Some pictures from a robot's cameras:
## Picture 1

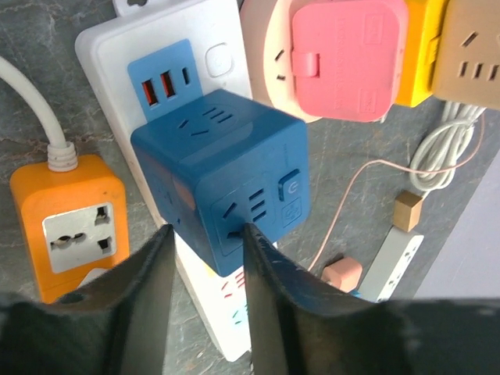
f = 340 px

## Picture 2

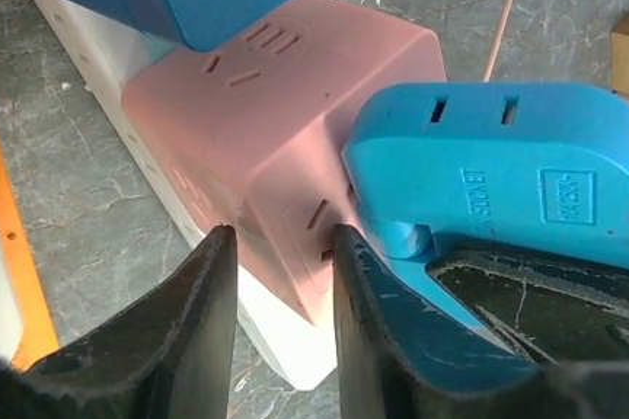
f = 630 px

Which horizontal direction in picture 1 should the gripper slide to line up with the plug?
left

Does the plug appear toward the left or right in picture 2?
right

